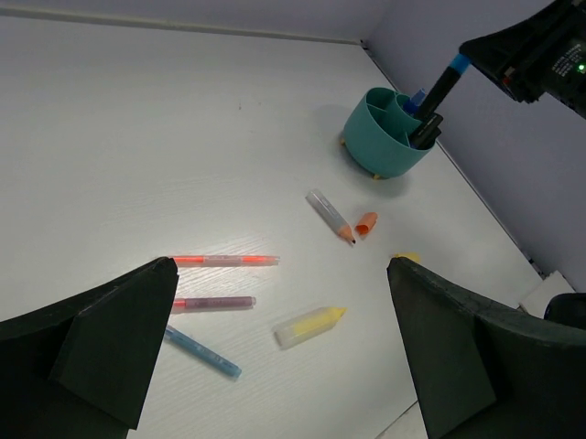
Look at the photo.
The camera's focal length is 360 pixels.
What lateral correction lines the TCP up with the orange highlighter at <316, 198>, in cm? Best guess: 3.9 centimeters to the right.
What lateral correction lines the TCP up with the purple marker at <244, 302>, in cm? Best guess: 5.2 centimeters to the left.
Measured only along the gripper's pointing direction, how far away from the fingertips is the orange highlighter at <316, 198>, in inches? Approx. 11.7 inches.
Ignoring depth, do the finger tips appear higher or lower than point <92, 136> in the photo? The finger tips are lower in the photo.
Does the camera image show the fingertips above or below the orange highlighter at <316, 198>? In the camera image, the fingertips are below the orange highlighter at <316, 198>.
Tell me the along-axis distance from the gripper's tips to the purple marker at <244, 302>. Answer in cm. 10.9 centimeters or so.
